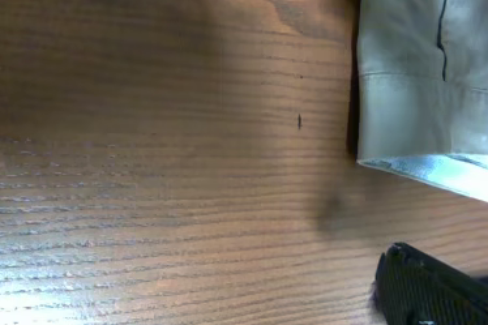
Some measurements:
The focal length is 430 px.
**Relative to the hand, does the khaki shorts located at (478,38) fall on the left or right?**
Right.

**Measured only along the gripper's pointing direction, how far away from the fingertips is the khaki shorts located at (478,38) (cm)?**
Roughly 14.7 centimetres.

